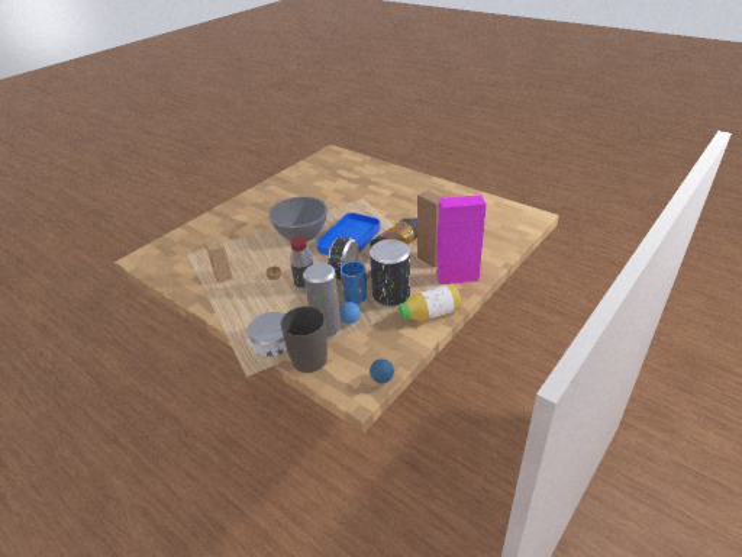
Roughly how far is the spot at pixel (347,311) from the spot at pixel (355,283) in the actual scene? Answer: About 0.06 m.
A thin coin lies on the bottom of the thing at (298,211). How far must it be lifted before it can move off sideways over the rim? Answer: About 0.06 m.
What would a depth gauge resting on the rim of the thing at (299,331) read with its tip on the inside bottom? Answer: About 0.08 m.
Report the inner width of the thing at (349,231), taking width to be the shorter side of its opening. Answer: About 0.09 m.
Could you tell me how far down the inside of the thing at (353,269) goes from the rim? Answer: About 0.06 m.
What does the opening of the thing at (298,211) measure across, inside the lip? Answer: About 0.12 m.
